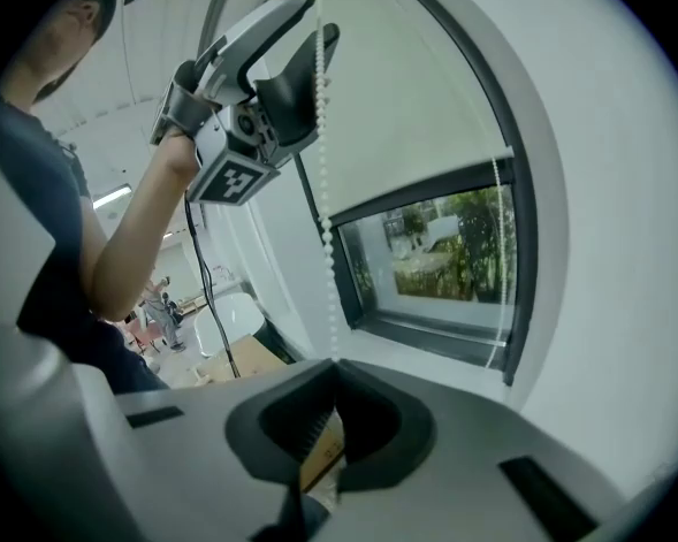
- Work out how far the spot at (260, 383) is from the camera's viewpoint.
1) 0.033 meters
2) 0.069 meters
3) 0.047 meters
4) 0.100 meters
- 2
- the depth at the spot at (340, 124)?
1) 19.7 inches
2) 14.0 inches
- 1
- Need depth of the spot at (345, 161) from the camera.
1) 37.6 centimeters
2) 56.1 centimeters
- 2
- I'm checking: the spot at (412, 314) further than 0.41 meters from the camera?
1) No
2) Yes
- 2
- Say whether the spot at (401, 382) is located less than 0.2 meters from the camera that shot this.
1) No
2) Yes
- 2
